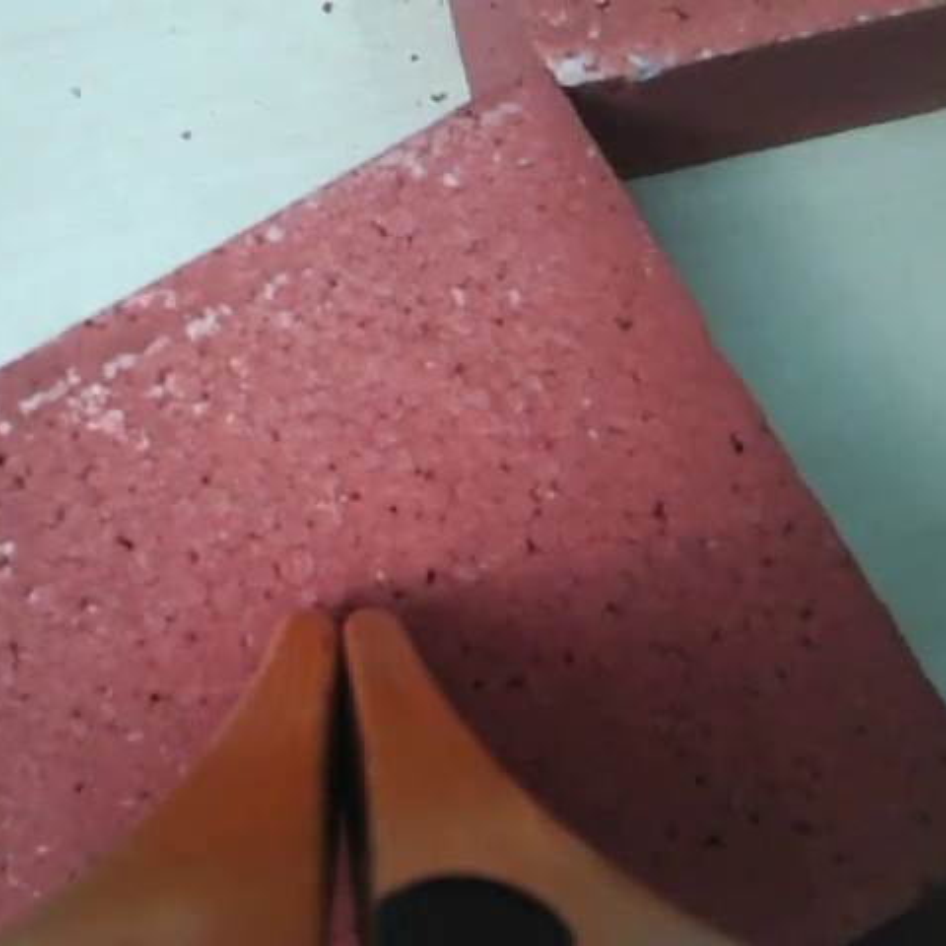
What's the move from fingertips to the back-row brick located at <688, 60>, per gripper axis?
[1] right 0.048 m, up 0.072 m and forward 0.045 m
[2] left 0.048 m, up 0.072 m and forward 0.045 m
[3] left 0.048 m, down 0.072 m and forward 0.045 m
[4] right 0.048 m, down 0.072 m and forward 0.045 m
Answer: 1
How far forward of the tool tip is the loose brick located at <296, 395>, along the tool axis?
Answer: 0.019 m.
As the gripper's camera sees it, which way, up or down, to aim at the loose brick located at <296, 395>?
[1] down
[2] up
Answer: 2
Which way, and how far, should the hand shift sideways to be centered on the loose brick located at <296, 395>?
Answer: Left 0.006 m.
